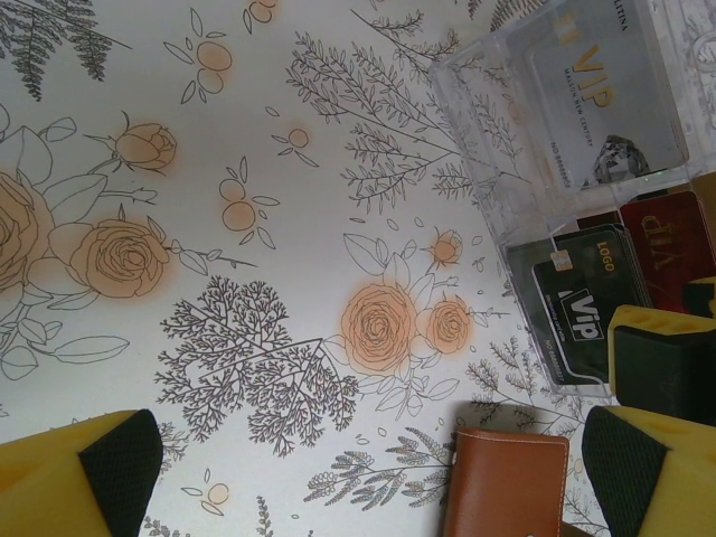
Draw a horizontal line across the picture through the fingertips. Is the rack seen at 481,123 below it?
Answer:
No.
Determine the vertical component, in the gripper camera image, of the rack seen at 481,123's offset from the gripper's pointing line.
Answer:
In the gripper frame, the vertical correction needed to align with the rack seen at 481,123 is 4.0 cm up.
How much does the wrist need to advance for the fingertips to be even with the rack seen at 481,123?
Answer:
For the fingertips to be even with the rack seen at 481,123, the arm must advance 18.1 cm.
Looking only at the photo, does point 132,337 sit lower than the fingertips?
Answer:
No.
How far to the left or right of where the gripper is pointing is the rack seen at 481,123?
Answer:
For the fingers to line up with the rack seen at 481,123, the hand should shift 6.3 cm right.
